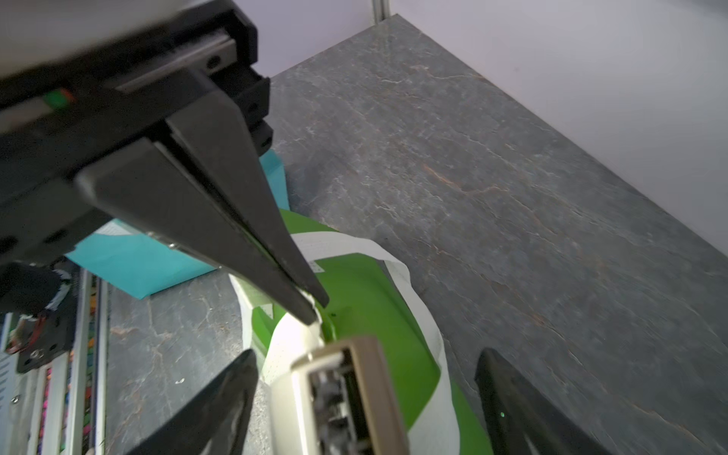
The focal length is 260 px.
From the camera's viewpoint, the farther of the spot at (x=217, y=66) and the spot at (x=475, y=354) is the spot at (x=475, y=354).
The distance from the camera to the spot at (x=499, y=382) is 8 centimeters.
Along the camera's viewing axis, the spot at (x=491, y=163) is 38 centimeters out.
Looking at the spot at (x=335, y=100) and the spot at (x=642, y=407), what sits nearer the lens is the spot at (x=642, y=407).
The spot at (x=491, y=163) lies at a distance from the spot at (x=217, y=66) of about 37 centimeters.
The distance from the camera to the spot at (x=484, y=292) is 30 centimeters.
From the spot at (x=335, y=100) to the spot at (x=475, y=354) it is 46 centimeters.
The spot at (x=642, y=407) lies at a distance from the spot at (x=499, y=382) of about 28 centimeters.
